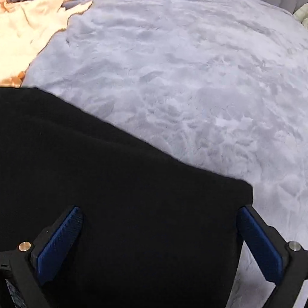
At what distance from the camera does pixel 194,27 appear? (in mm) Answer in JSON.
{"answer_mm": 297}
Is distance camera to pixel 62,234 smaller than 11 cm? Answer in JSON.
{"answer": true}
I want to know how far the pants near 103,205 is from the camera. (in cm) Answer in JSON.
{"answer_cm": 11.6}
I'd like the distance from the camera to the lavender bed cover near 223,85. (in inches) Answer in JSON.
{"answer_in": 8.0}
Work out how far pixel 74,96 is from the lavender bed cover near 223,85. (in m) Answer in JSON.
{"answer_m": 0.177}
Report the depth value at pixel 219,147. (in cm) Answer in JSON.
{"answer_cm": 15.6}
